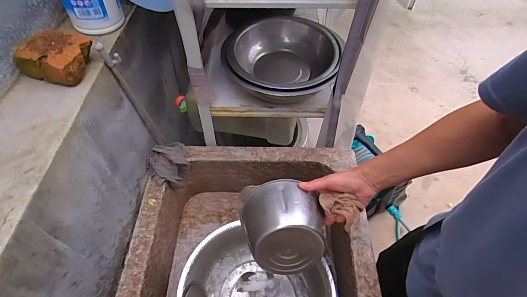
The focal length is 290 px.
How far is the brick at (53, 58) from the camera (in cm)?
50.3
